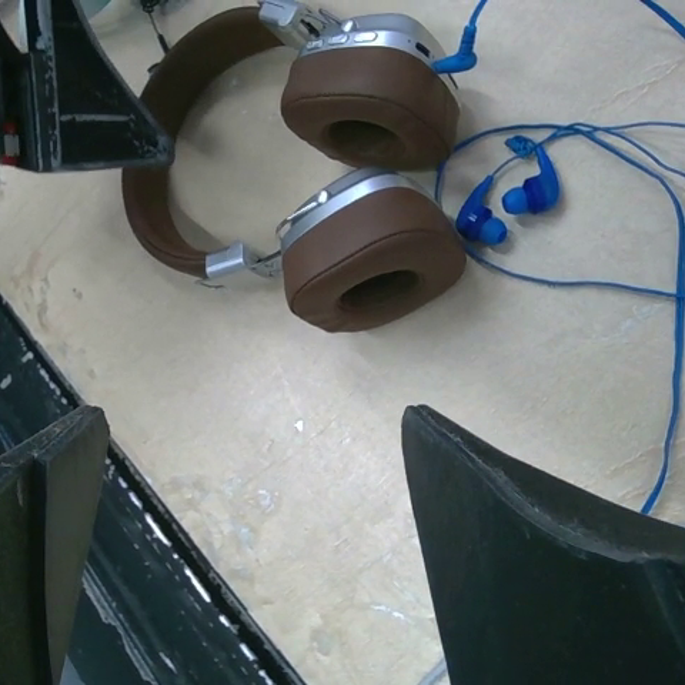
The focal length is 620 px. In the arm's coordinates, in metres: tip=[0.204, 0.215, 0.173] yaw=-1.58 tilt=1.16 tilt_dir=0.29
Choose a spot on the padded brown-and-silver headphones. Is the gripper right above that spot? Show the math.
Padded brown-and-silver headphones: pixel (367, 257)
Spot straight below the gripper: (459, 434)
Offset right in the picture ~ -0.010 m
Offset up in the picture ~ 0.066 m
Picture right, in the arm's axes = (cos(yaw), sin(yaw)) = (cos(-1.58), sin(-1.58)) = (-0.009, -1.000)
Picture up, in the arm's axes = (-sin(yaw), cos(yaw)) = (1.000, -0.009)
Move = offset right * picture right + offset up * picture up = -0.010 * (-0.009, -1.000) + 0.066 * (1.000, -0.009) = (0.066, 0.009) m
Goal = tip + move = (0.204, 0.215) + (0.066, 0.009) = (0.270, 0.224) m
Distance to move = sqrt(0.066**2 + 0.009**2) = 0.067 m
Lined up (within 0.02 m)? 0.067 >= 0.02, so no
